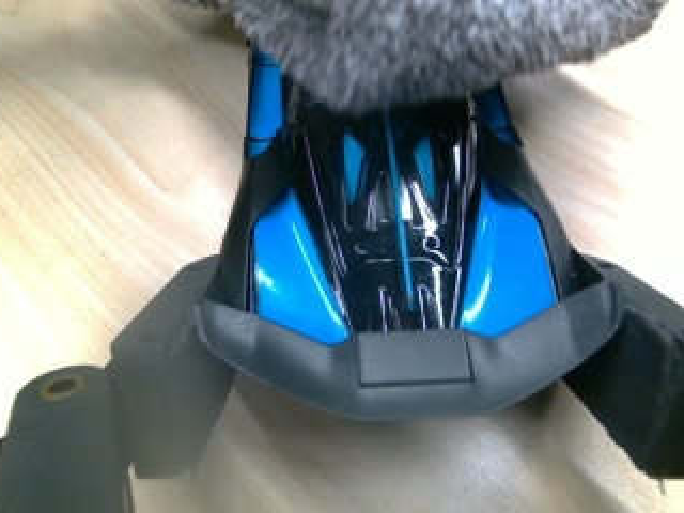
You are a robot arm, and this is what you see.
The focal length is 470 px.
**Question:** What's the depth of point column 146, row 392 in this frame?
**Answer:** 6.4 cm

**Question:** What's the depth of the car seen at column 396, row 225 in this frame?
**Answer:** 7.5 cm

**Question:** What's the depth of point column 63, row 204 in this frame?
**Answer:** 12.8 cm

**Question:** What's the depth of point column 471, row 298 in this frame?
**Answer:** 7.1 cm

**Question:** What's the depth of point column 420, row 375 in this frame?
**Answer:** 6.0 cm

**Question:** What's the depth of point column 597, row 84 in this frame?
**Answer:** 14.4 cm

